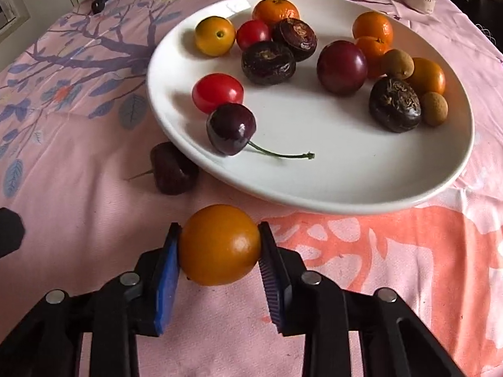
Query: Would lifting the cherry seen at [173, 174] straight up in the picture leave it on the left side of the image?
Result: Yes
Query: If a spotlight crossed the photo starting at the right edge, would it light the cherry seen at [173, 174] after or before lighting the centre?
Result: After
